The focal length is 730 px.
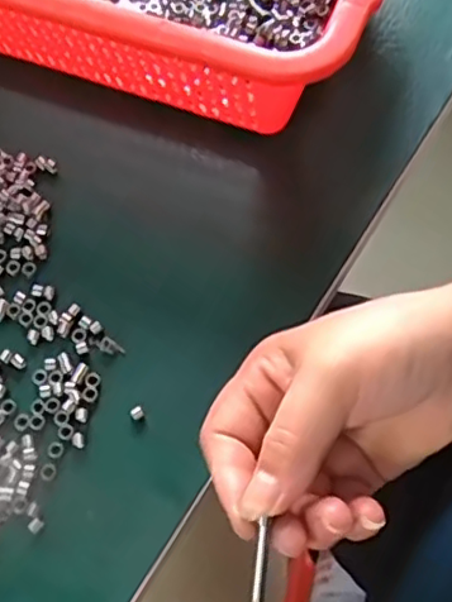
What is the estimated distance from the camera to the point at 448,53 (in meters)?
0.44

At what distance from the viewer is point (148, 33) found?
12.61 inches

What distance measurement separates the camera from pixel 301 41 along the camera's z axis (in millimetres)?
425

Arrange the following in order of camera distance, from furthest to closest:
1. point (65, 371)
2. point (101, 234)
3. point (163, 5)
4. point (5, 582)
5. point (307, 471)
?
point (163, 5) > point (101, 234) > point (65, 371) > point (5, 582) > point (307, 471)

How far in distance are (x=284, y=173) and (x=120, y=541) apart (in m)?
0.21

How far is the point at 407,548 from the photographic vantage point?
18.93 inches

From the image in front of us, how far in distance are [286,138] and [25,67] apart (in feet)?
0.54

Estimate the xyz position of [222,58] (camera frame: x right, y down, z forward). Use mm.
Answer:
(-2, -105, 315)

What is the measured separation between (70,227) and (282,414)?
179mm

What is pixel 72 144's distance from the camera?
1.360 ft

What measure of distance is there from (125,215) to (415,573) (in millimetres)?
274

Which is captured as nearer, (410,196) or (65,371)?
(65,371)

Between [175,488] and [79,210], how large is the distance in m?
0.16

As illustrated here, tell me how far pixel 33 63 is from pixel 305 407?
0.909ft

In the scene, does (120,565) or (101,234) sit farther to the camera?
(101,234)

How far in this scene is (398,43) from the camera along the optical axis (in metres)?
0.45

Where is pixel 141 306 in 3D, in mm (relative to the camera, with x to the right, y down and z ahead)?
(-44, 3, 375)

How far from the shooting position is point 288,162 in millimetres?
407

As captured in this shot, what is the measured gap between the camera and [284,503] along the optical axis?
273 millimetres

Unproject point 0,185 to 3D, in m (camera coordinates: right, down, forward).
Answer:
(-0.125, -0.064, 0.399)

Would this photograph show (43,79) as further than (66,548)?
Yes

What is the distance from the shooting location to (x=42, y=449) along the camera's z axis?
0.34 m

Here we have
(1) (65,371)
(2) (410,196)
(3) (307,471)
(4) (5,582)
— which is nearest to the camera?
(3) (307,471)
